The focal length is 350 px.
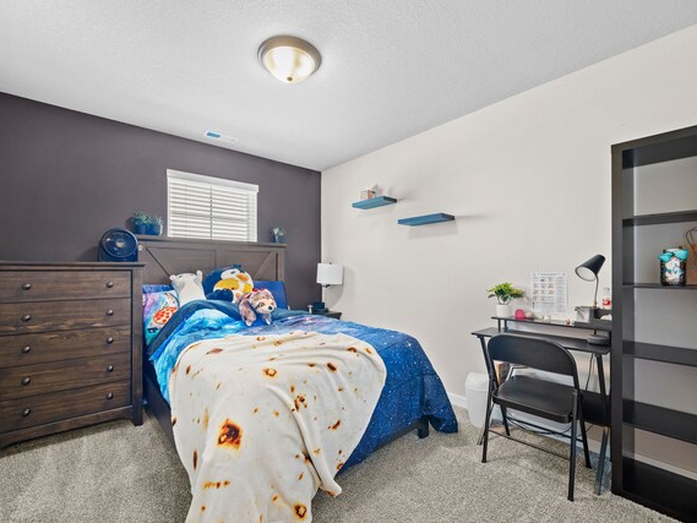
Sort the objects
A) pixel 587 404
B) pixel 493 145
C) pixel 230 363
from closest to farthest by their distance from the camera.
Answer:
pixel 230 363, pixel 587 404, pixel 493 145

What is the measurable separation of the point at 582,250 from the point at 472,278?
87cm

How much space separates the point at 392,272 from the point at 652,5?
8.82ft

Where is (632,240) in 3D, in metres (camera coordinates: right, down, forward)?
(1.68, -0.12, 2.07)

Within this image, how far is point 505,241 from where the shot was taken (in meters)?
2.85

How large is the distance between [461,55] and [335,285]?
2.94m

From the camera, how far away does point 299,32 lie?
2.02 m

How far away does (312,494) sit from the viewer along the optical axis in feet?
5.31

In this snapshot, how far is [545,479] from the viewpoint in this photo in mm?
1994

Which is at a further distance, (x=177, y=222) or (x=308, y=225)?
(x=308, y=225)

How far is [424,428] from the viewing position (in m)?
2.47

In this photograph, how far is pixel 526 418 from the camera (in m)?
2.68

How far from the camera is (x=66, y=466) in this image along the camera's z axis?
210cm

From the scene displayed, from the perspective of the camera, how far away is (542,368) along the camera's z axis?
1.92m

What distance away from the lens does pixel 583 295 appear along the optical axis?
2.39 meters

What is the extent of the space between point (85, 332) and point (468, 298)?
3.01 metres

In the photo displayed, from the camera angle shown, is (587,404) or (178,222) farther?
(178,222)

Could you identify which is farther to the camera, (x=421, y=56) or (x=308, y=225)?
(x=308, y=225)

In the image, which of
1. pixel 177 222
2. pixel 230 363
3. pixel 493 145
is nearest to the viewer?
pixel 230 363

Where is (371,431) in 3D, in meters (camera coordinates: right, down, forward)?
(0.14, 1.00, 2.05)

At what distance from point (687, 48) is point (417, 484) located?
115 inches

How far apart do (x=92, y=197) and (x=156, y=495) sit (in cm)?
251

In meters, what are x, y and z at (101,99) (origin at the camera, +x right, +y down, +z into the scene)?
(-1.97, -1.29, 2.78)
